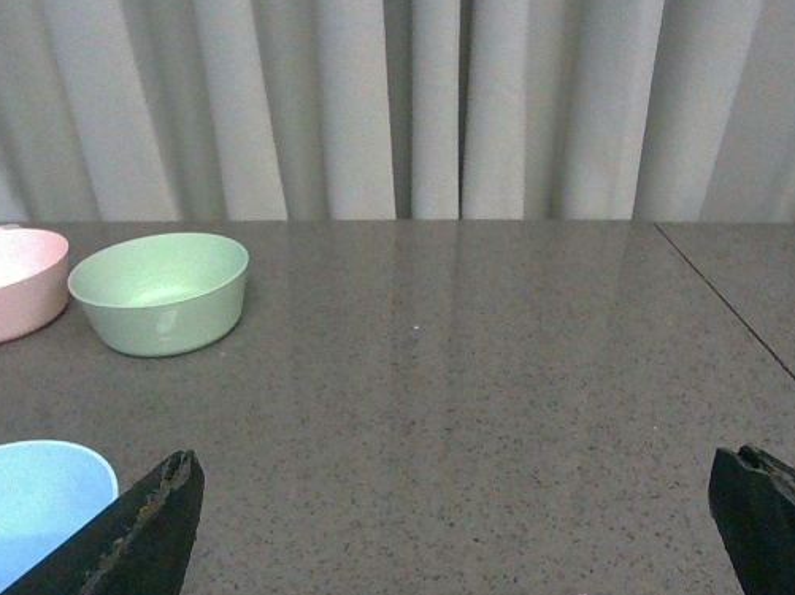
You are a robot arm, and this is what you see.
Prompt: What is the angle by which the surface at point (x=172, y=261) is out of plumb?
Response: about 18°

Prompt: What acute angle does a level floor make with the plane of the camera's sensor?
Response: about 62°

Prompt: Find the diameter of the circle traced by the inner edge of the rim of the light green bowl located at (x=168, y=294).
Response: about 11.4 cm

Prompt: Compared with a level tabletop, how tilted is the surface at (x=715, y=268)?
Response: about 0°

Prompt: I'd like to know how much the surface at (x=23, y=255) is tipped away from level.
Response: about 60°

